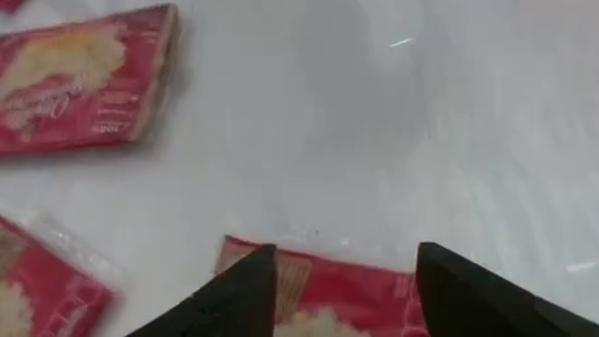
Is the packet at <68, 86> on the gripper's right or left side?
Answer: Left, judging by the image.
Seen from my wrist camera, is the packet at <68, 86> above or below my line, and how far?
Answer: Should be 24mm up.
